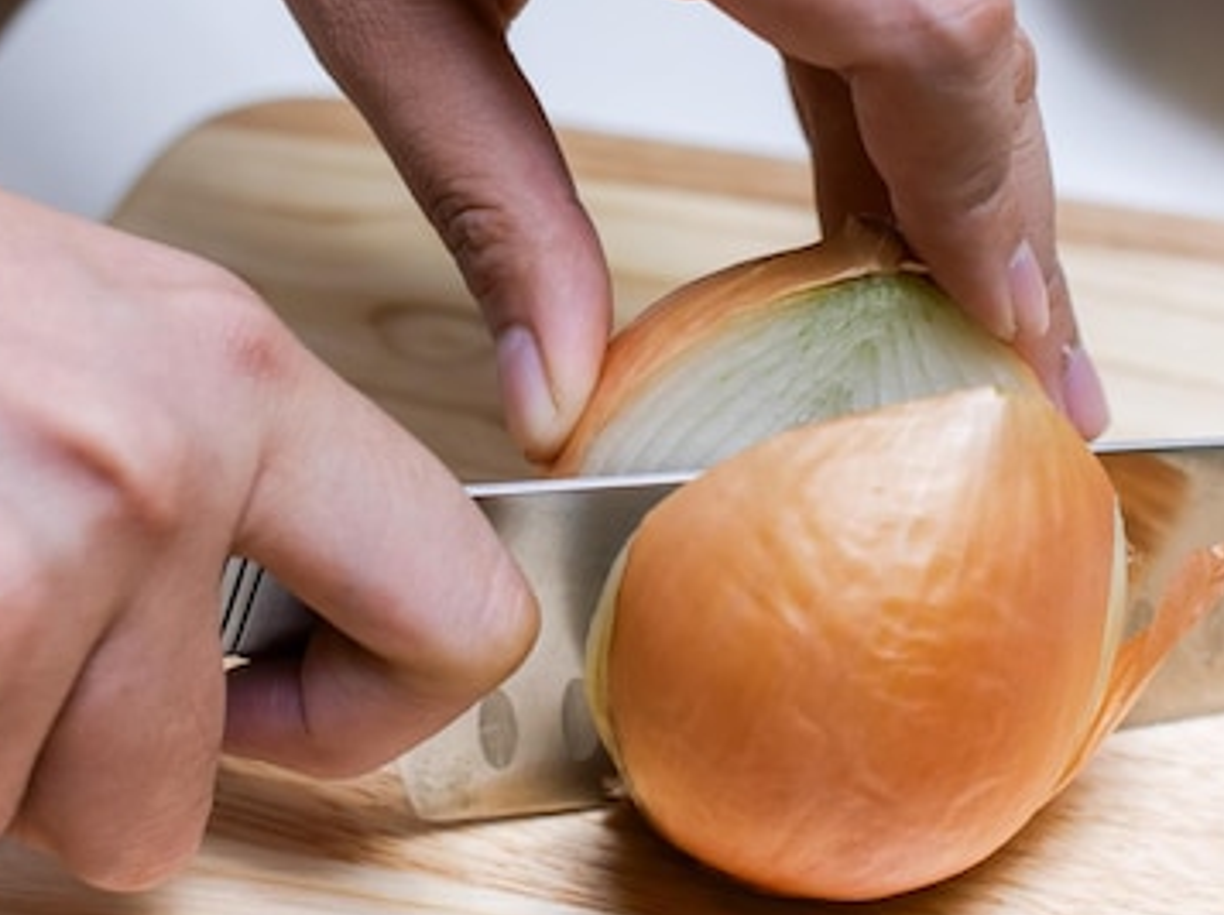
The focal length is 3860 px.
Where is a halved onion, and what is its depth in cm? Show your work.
Pixel: (855, 580)
Edges: (780, 258), (930, 882)
Size in the image = √((930 - 780)² + (882 - 258)²) = 642 px
Actual size ≈ 7.9 cm
Distance = focal length × actual size / size in the image = 3860 × 7.9 / 642 = 47.5 cm
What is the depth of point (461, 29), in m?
0.53
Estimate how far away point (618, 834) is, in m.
0.52
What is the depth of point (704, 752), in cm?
48.0
